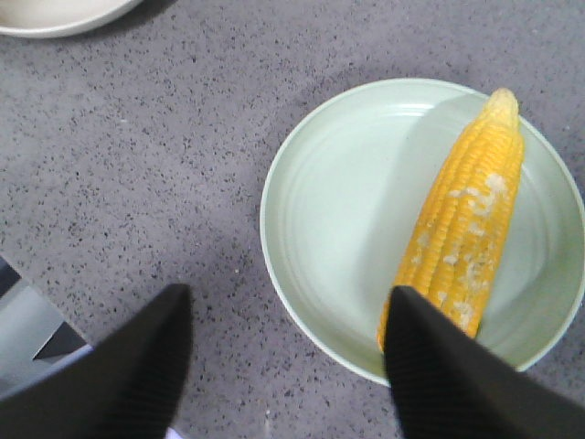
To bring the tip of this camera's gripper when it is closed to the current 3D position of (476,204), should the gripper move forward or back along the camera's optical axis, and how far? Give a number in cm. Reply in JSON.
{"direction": "forward", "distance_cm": 10.9}

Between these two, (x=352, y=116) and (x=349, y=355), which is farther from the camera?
(x=352, y=116)

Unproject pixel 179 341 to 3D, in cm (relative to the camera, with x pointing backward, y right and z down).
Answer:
(-10.7, -2.6, 3.2)

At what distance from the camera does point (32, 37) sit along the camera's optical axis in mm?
316

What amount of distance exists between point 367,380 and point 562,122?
0.22 m

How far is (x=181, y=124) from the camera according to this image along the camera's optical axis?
31.6 centimetres

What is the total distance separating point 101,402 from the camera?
66 mm

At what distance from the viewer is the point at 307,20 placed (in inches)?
13.60

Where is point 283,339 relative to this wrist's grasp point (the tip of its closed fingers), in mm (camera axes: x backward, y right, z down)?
(-151, -4, 51)

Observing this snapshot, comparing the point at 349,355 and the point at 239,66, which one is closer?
the point at 349,355

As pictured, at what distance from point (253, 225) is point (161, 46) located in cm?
15.5

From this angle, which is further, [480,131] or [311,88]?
[311,88]

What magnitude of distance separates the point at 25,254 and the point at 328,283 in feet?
0.62

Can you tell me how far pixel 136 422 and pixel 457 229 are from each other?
0.609 feet

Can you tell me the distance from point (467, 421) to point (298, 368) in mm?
204

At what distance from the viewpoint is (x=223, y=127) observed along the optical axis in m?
0.32

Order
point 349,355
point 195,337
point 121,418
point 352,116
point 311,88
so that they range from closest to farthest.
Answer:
1. point 121,418
2. point 349,355
3. point 195,337
4. point 352,116
5. point 311,88

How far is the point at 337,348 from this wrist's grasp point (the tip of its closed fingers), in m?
0.13

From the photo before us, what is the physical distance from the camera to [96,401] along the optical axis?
6.6 cm

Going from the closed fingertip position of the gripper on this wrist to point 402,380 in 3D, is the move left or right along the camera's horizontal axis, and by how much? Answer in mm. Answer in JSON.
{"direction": "right", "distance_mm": 26}

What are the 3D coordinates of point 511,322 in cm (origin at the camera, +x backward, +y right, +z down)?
(-26.5, 12.8, 6.9)

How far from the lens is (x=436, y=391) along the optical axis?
0.09 m

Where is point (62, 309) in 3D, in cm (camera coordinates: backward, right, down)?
(-27.8, -13.9, 6.4)

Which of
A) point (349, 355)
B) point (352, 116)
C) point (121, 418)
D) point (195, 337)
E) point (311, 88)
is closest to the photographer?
point (121, 418)

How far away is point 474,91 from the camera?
296 millimetres

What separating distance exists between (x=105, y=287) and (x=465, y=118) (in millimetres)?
256

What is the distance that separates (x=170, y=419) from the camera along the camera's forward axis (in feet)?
0.34
